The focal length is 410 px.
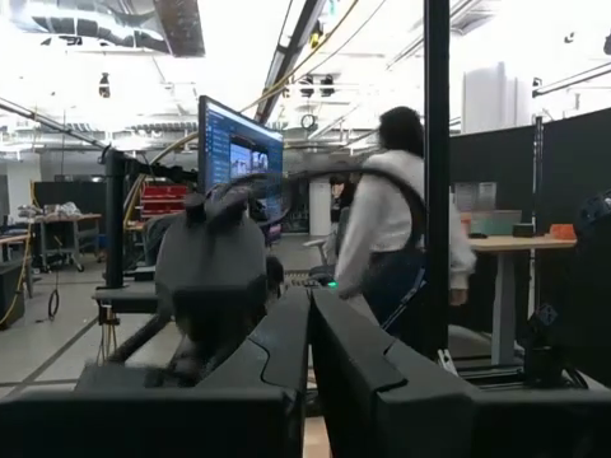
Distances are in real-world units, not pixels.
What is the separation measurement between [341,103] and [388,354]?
5.376 metres

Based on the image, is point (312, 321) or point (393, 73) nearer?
point (312, 321)

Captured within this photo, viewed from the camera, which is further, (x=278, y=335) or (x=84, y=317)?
(x=84, y=317)

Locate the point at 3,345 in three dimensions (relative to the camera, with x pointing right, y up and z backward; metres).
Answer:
(-2.512, -0.968, -3.185)

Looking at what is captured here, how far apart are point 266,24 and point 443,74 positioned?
3.272 meters

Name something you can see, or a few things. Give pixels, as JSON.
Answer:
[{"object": "person", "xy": [395, 242]}]

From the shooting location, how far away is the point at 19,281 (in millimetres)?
3851

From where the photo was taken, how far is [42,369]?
277.5 centimetres

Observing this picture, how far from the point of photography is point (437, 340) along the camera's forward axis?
783mm

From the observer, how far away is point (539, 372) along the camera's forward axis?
0.857 metres

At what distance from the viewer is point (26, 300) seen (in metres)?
4.255

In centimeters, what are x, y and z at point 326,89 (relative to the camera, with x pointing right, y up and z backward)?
(24.4, 172.1, -514.5)

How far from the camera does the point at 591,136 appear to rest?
8.384ft

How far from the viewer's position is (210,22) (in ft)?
11.515

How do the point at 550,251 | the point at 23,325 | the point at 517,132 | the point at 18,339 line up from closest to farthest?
the point at 550,251 → the point at 517,132 → the point at 18,339 → the point at 23,325

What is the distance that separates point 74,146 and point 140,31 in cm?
220.9

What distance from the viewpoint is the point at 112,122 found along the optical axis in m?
4.908

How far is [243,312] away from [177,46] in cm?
404.3
